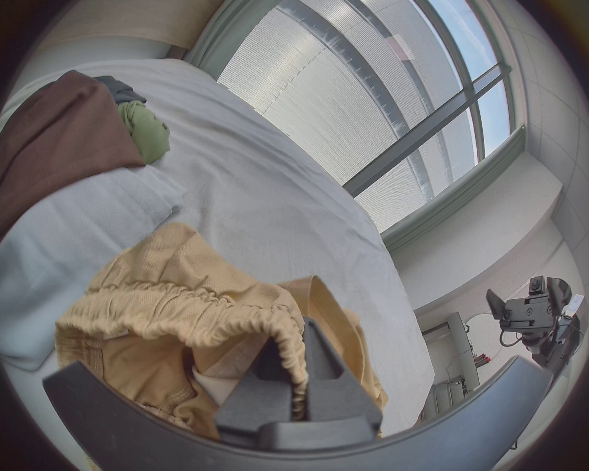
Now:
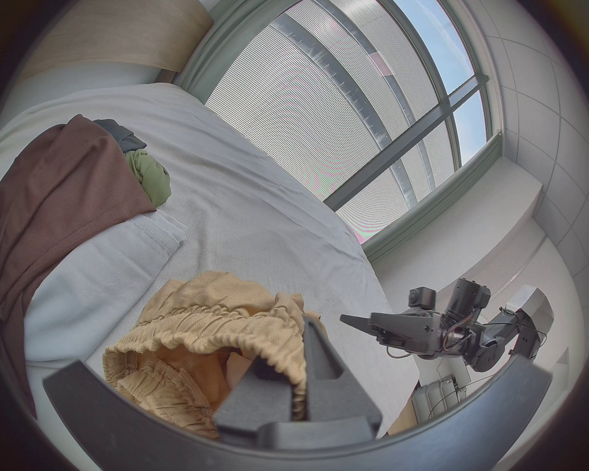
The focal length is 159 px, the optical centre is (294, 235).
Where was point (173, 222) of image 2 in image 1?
[166, 181]
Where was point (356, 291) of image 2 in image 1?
[380, 282]
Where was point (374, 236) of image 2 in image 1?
[393, 226]
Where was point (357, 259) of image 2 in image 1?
[379, 248]
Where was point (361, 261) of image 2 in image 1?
[382, 251]
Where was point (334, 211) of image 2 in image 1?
[353, 197]
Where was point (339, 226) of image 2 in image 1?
[359, 213]
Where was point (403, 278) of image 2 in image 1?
[421, 272]
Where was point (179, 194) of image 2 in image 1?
[182, 155]
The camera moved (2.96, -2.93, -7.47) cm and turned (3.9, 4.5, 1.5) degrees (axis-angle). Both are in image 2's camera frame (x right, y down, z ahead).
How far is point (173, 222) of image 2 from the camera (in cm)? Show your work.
In image 1: (166, 181)
Lens distortion: too large to triangulate
Depth by eye: about 22.4 cm
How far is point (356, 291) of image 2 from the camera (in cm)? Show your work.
In image 1: (380, 282)
Lens distortion: too large to triangulate
Depth by eye: about 66.5 cm
